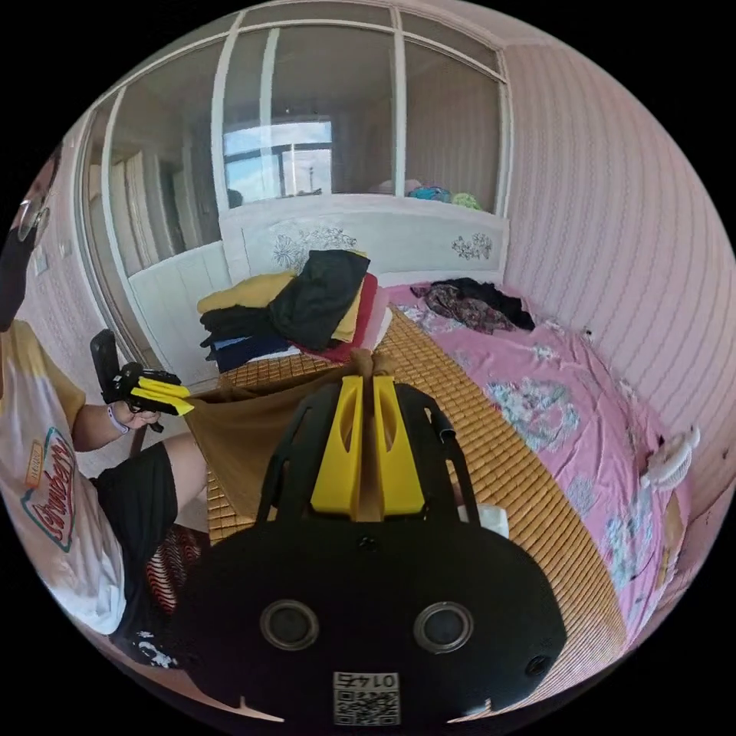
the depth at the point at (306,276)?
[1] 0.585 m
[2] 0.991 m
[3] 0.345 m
[1] 0.585 m

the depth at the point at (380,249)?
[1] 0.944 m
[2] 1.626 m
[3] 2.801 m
[1] 0.944 m

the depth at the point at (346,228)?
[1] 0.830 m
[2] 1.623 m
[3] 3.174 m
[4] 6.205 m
[1] 0.830 m

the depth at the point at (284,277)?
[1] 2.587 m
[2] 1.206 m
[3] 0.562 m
[3] 0.562 m

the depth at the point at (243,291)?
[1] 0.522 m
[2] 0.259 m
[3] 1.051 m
[1] 0.522 m

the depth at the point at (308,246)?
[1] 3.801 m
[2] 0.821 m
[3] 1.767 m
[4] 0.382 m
[2] 0.821 m

